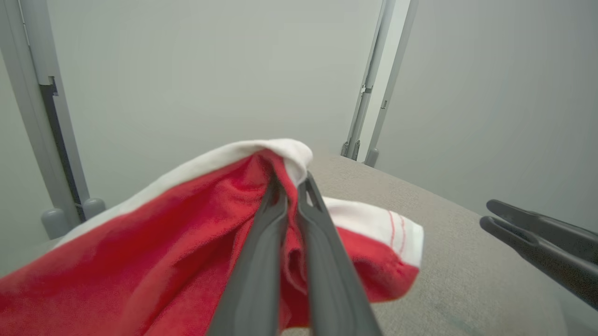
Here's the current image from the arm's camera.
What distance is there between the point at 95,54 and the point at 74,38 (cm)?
~3.6 cm
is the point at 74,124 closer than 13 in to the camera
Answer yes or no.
No.
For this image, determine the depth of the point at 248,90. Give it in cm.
66.8 cm, roughly.
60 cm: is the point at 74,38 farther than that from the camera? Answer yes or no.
No.
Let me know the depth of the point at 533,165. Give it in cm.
About 63.0 cm.
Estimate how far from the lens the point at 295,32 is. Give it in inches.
Roughly 27.3 in from the viewpoint.
